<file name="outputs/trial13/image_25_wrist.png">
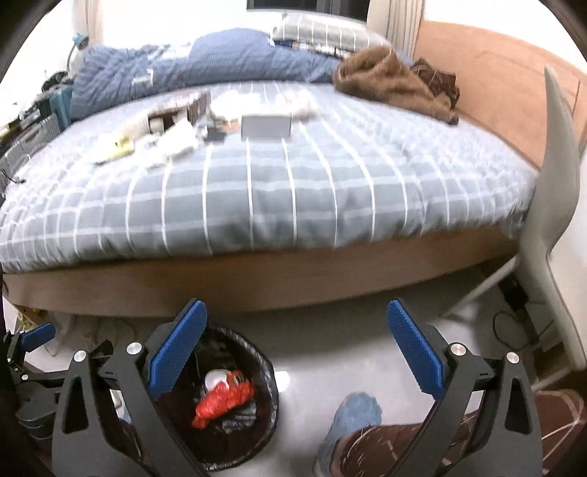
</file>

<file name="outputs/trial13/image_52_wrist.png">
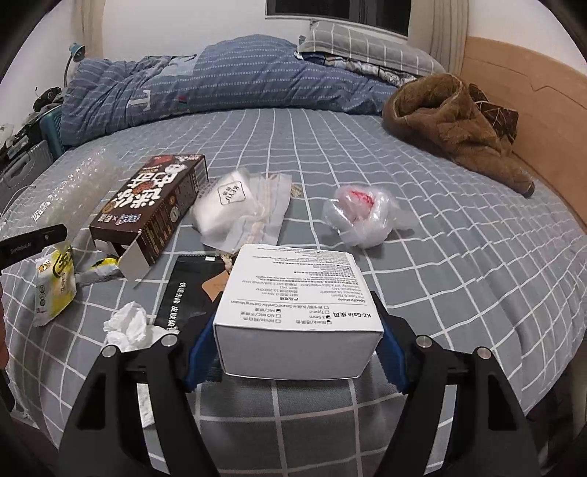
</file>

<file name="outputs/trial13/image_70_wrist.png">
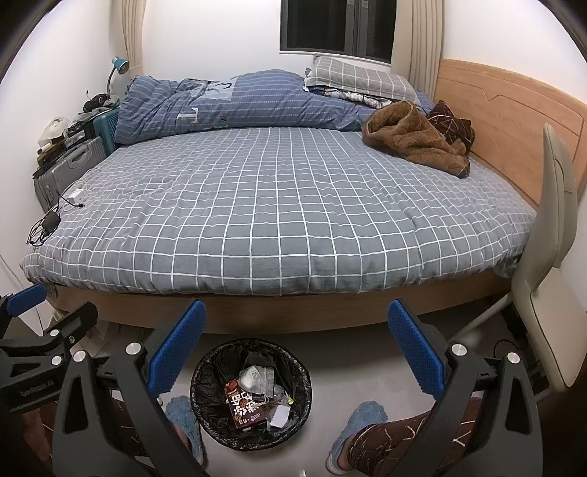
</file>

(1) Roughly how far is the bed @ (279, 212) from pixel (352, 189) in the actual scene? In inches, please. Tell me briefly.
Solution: Roughly 8.6 inches.
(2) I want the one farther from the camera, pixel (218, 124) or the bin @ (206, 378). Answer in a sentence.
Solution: Pixel (218, 124) sits farther back.
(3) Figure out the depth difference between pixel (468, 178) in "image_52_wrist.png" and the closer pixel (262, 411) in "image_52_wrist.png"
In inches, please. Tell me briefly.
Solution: About 10.3 inches.
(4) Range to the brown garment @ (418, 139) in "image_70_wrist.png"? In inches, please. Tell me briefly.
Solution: Estimated at 29.0 inches.
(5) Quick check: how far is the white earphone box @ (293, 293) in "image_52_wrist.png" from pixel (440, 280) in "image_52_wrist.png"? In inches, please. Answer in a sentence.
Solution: They're about 6.7 inches apart.
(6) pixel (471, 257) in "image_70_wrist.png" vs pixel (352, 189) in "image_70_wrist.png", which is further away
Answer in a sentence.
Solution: Pixel (352, 189) in "image_70_wrist.png" is the farther one.
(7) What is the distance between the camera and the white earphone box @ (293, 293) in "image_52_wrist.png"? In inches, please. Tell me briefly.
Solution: Depth: 3.9 inches.
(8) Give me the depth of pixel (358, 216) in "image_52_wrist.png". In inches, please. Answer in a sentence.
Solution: I'd estimate 7.8 inches.
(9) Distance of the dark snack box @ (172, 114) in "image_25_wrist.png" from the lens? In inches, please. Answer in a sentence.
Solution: It's 12.4 inches away.
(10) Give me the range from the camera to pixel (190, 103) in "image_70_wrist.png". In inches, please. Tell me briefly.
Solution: Looks like 36.9 inches.
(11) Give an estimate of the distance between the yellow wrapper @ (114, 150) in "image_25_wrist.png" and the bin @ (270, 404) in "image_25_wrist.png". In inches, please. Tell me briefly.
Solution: ~20.4 inches
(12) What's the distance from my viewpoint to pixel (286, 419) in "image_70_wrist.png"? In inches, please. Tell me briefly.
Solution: Roughly 18.3 inches from the viewpoint.
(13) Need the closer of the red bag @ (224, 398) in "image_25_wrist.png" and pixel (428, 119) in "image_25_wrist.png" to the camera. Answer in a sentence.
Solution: Pretty sure it's the red bag @ (224, 398) in "image_25_wrist.png".
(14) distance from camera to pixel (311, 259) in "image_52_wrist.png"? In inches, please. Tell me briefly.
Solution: Depth: 4.9 inches.
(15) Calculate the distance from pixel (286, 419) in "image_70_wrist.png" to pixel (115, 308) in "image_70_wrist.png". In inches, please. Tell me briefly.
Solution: Estimated: 21.5 inches.
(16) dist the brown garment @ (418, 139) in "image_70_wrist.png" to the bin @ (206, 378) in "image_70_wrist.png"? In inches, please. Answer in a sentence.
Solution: It comes to 41.5 inches.
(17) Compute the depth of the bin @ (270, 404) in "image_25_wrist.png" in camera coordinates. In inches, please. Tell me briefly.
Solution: Somewhere near 11.5 inches.
